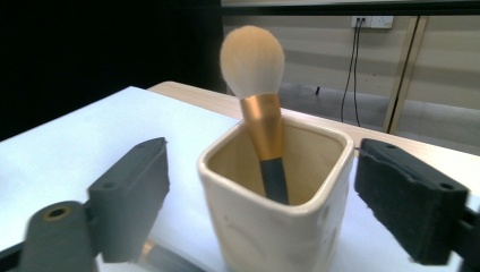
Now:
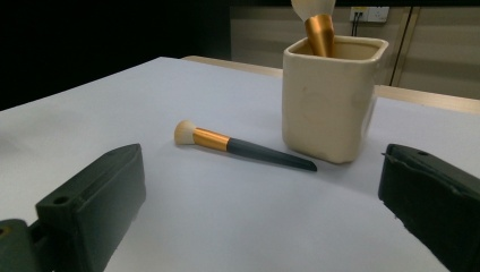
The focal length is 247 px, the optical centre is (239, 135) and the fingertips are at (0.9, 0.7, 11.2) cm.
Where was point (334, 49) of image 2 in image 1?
[282, 139]
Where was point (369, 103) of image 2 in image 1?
[321, 247]
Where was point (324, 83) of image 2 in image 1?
[247, 222]
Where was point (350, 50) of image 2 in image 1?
[304, 141]
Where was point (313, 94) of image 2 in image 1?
[237, 229]
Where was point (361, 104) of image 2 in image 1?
[305, 258]
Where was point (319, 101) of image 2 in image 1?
[247, 240]
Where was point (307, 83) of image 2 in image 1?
[227, 213]
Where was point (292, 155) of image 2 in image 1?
out of view
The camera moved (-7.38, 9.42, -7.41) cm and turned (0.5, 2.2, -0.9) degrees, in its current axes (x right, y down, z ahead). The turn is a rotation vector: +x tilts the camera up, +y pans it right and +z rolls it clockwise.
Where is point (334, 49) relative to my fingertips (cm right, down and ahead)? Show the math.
Match in image 1: (282, 139)
Lens distortion: small
With the camera's turn undone = (282, 139) rotated by (-0.5, -2.2, 0.9) degrees = (272, 142)
Shift in y = 142 - 49 = 93 px
Pixels from centre = 142 - 135 = 7 px
Depth = (focal length × move down - pixels from centre × move ahead) / shift = (247 × 9.42 - 7 × (-7.41)) / 93 = (2326.74 - (-51.87)) / 93 = 2378.61 / 93 = 25.6 cm
Right of the camera = (x - centre x) × depth / focal length = (334 - 239) × 25.6 / 247 = 9.8 cm
Down from the camera = (y - centre y) × depth / focal length = (49 - 135) × 25.6 / 247 = -8.9 cm
Offset = (right, down, depth) - fingertips = (9.8, -8.9, 25.6) - (0.9, 0.7, 11.2) = (8.9, -9.6, 14.4) cm
Would the fingertips close on that exact spot? no
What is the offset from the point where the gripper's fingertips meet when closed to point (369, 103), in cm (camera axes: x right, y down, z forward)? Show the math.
Match in image 1: (321, 247)
Lens distortion: small
With the camera's turn undone = (321, 247) rotated by (-0.5, -2.2, 0.9) degrees = (309, 249)
Shift in y = 249 - 103 = 146 px
Pixels from centre = 249 - 135 = 114 px
Depth = (focal length × move down - pixels from centre × move ahead) / shift = (247 × 9.42 - 114 × (-7.41)) / 146 = (2326.74 - (-844.74)) / 146 = 3171.48 / 146 = 21.7 cm
Right of the camera = (x - centre x) × depth / focal length = (369 - 239) × 21.7 / 247 = 11.4 cm
Down from the camera = (y - centre y) × depth / focal length = (103 - 135) × 21.7 / 247 = -2.8 cm
Offset = (right, down, depth) - fingertips = (11.4, -2.8, 21.7) - (0.9, 0.7, 11.2) = (10.5, -3.5, 10.5) cm
Would the fingertips close on that exact spot? no
